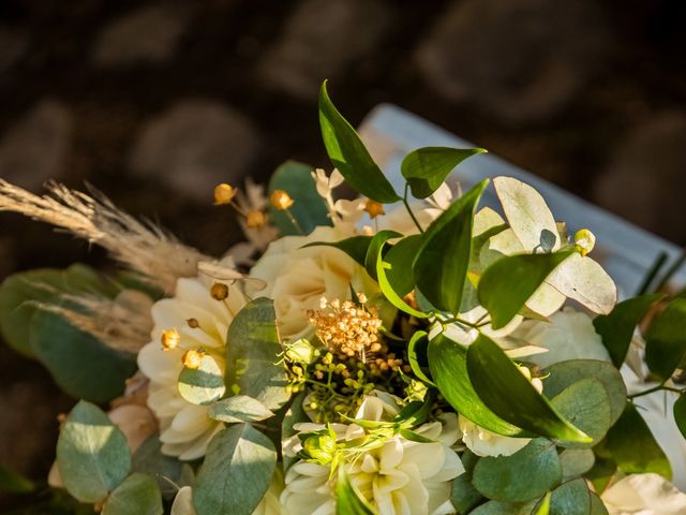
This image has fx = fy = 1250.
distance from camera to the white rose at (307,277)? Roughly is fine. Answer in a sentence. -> The depth is 61 cm.
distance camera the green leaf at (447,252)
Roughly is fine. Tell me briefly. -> Roughly 52 cm from the viewpoint.
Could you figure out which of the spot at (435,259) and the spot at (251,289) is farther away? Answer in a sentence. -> The spot at (251,289), it's more distant.
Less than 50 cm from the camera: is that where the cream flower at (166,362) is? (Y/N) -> N
